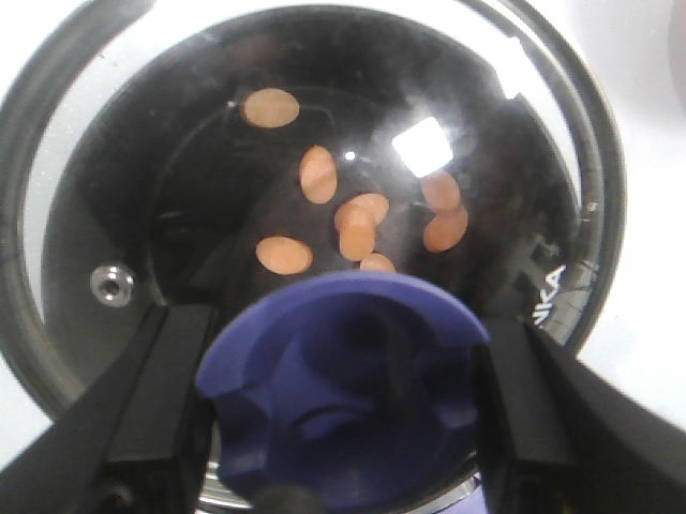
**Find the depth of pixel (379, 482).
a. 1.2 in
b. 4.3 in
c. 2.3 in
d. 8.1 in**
b.

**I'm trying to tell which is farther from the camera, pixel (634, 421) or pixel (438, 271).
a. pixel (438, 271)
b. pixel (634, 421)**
a.

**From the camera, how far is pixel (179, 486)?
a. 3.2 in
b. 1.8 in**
a.

